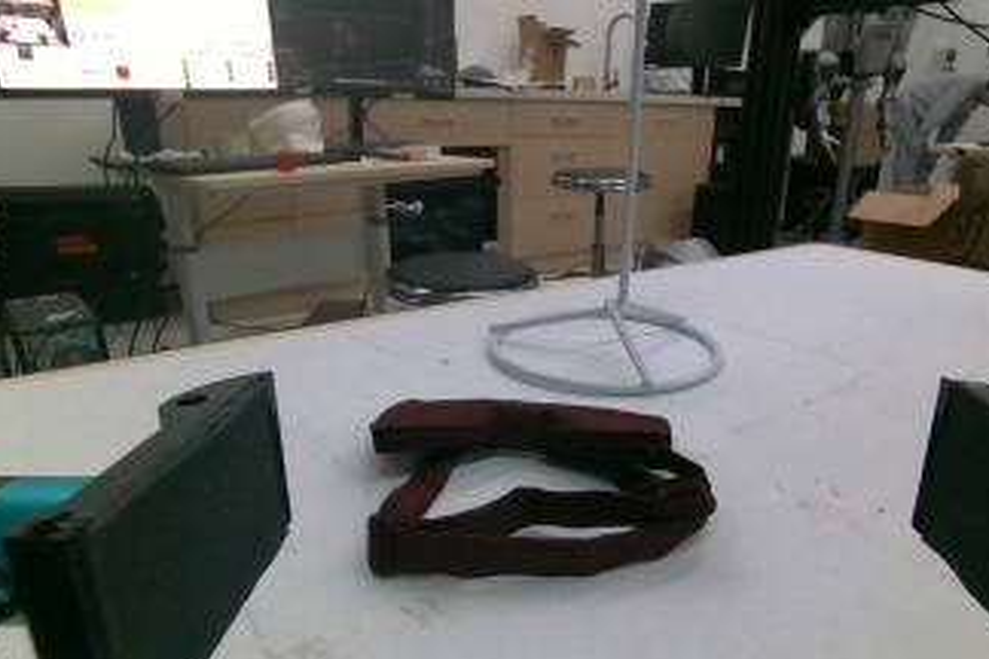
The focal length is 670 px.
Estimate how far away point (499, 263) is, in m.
1.41
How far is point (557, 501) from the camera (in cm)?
22.3
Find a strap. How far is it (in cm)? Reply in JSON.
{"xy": [465, 544], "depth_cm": 19.9}
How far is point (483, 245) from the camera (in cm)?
304.3
